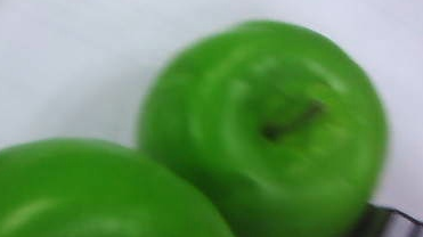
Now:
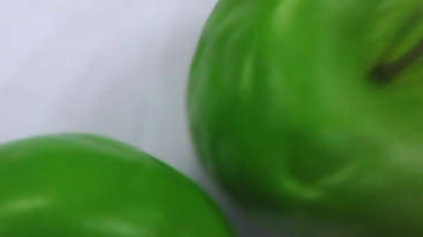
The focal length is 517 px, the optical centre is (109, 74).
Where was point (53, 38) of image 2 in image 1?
[51, 54]
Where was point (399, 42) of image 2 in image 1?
[284, 116]
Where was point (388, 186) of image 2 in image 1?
[260, 212]
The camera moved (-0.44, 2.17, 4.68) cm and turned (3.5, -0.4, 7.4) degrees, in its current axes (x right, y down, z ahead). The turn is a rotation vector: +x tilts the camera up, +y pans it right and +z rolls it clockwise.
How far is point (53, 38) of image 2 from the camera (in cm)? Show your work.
Same point in image 1: (51, 54)
Lens distortion: small
Without the rotation = (51, 54) rotated by (-3.5, 0.4, -7.4) degrees = (55, 93)
Disparity in y = 93 − 38 = 55 px
Pixels from centre = 93 − 74 = 19 px
Depth = (focal length × move down − pixels from centre × move ahead) / disparity = (517 × 2.17 − 19 × 4.68) / 55 = (1121.89 − 88.92) / 55 = 1032.97 / 55 = 18.8 cm
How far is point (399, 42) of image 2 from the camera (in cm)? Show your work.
Same point in image 1: (284, 116)
Lens distortion: small
Without the rotation = (284, 116) rotated by (-3.5, 0.4, -7.4) degrees = (295, 125)
Disparity in x = 295 − 399 = -104 px
Pixels from centre = 295 − 109 = 186 px
Depth = (focal length × move right − pixels from centre × move ahead) / disparity = (517 × (-0.44) − 186 × 4.68) / (-104) = (-227.48 − 870.48) / (-104) = -1097.96 / (-104) = 10.6 cm
